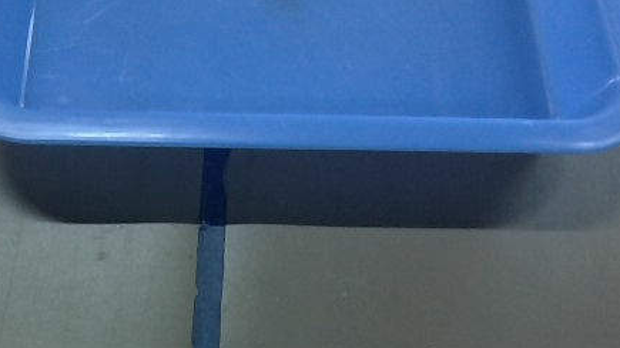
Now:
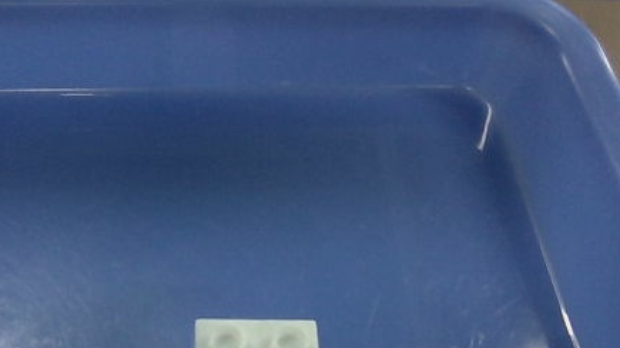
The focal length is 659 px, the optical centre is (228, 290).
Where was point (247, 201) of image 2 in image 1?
out of view
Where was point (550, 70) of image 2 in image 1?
out of view
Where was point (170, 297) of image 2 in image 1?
out of view
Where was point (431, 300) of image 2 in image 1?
out of view
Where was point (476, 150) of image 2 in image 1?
out of view
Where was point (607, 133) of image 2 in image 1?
out of view
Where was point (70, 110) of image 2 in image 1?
out of view
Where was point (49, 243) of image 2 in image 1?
out of view
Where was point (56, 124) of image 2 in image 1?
out of view
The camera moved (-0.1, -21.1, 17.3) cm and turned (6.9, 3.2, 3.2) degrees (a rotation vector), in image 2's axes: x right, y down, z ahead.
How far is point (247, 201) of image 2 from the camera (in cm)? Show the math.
In image 1: out of view, so can't triangulate
Depth ≈ 21.4 cm
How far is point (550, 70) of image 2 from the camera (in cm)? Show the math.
In image 1: out of view, so can't triangulate
Depth ≈ 21.6 cm
